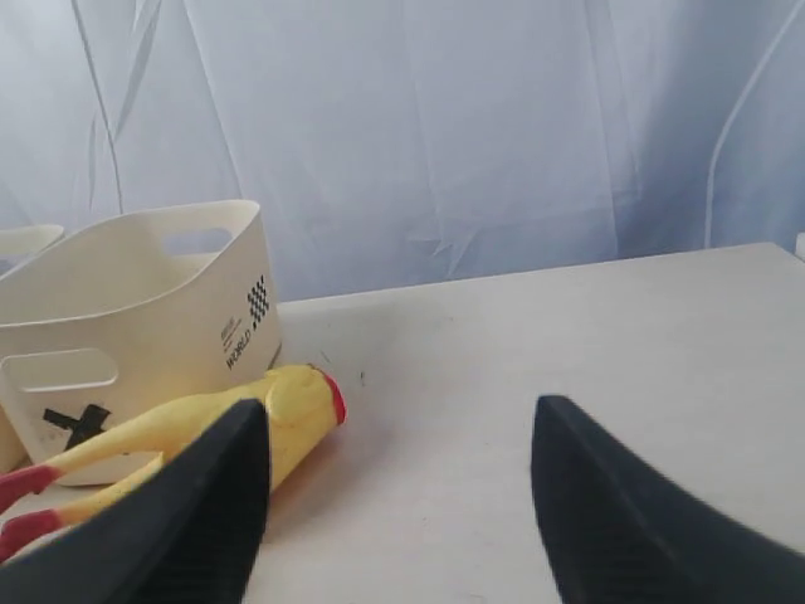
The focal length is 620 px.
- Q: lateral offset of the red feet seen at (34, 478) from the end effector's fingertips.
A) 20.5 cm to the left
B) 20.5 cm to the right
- A)
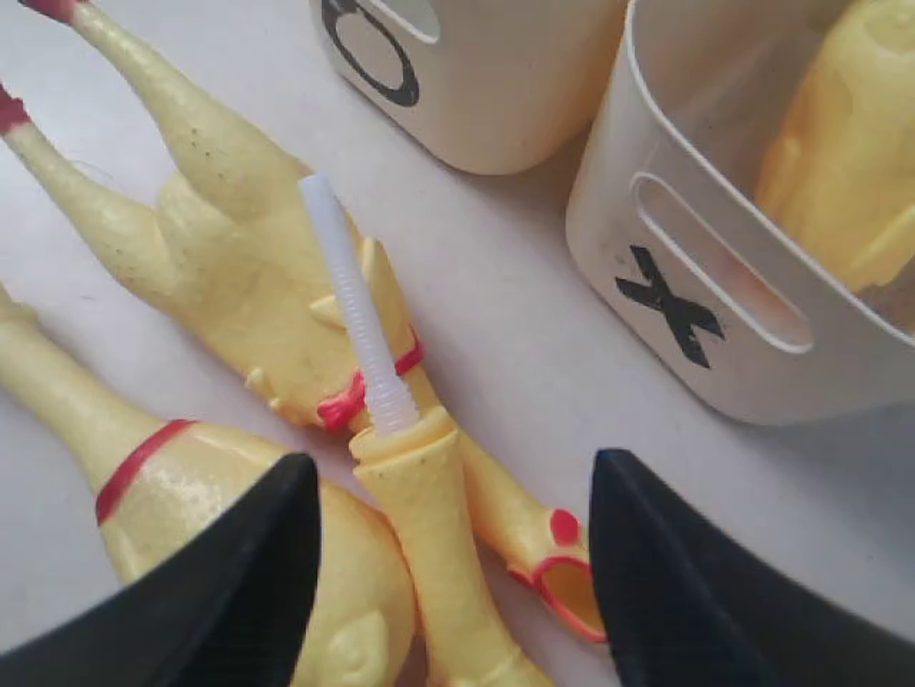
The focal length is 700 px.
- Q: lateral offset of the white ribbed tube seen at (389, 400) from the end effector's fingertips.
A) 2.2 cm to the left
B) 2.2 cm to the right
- A)
